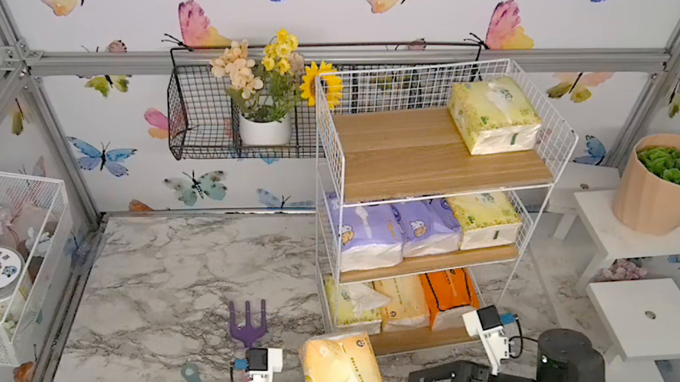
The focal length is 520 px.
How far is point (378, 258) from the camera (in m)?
0.783
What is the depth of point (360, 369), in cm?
70.7
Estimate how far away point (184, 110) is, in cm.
100.9
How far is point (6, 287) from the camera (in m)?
0.652
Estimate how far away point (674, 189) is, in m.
0.786
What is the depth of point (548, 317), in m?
1.053
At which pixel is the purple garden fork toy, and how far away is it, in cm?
(248, 334), 102.9 cm
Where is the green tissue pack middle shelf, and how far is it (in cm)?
(493, 220), 80.1 cm
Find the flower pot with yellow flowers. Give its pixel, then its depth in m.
(261, 87), 0.867 m
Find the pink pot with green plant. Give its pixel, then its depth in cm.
(666, 178), 79.3 cm
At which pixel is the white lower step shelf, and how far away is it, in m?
(646, 319), 0.863 m
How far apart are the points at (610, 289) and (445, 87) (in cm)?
45.0
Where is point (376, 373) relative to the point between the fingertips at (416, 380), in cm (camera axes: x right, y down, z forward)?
-5.6, -1.2, -0.7
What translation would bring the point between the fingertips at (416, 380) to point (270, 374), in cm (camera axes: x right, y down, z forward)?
-20.0, -1.7, -4.2
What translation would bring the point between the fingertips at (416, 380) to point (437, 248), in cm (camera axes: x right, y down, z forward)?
5.0, -18.7, 8.9
